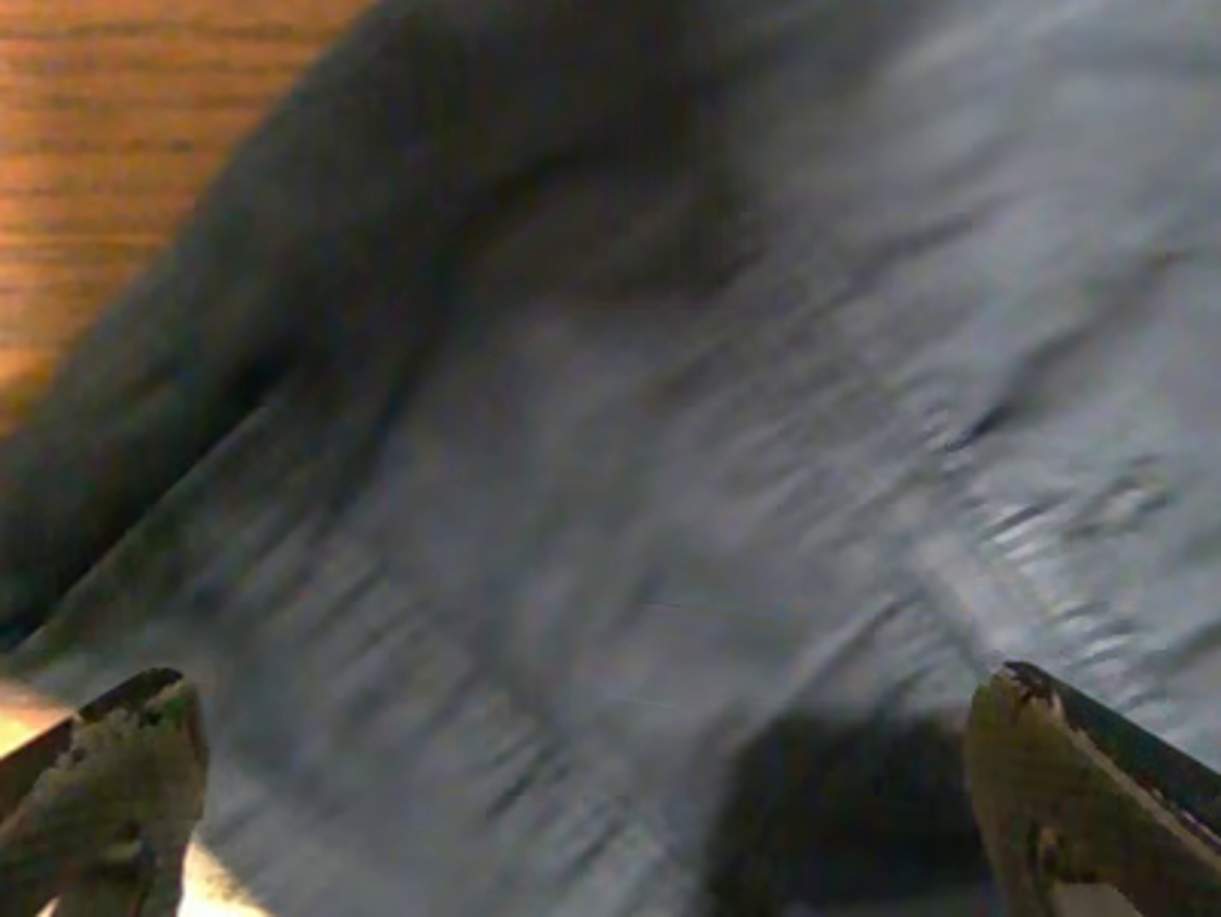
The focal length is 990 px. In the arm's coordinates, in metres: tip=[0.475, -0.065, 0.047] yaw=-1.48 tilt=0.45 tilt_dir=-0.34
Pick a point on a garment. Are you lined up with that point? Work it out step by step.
Garment: at (848, 296)
Where the gripper would land: (510, 575)
Offset right in the picture ≈ 0.053 m
Offset up in the picture ≈ 0.043 m
Picture right, in the arm's axes = (cos(yaw), sin(yaw)) = (cos(-1.48), sin(-1.48)) = (0.091, -0.996)
Picture up, in the arm's axes = (-sin(yaw), cos(yaw)) = (0.996, 0.091)
Move = offset right × picture right + offset up × picture up = 0.053 × (0.091, -0.996) + 0.043 × (0.996, 0.091) = (0.048, -0.049) m
Target = tip + move = (0.475, -0.065) + (0.048, -0.049) = (0.523, -0.114) m
Distance to move = √(0.048² + (-0.049)²) = 0.069 m
Lined up (within 0.02 m)? 0.069 ≥ 0.02, so no
